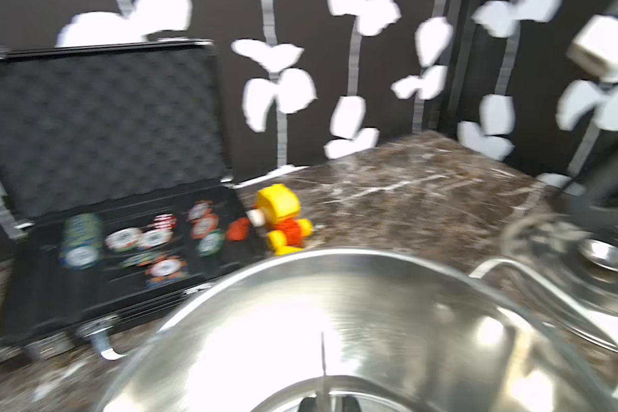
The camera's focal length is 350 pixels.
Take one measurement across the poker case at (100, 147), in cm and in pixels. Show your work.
Real size ≈ 32.2 cm
Edges: (84, 47), (131, 326)
Size in the image = sqrt((131 - 84)^2 + (326 - 47)^2) = 283 px
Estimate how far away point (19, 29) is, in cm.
42.1
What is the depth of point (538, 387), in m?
0.200
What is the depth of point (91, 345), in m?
0.383
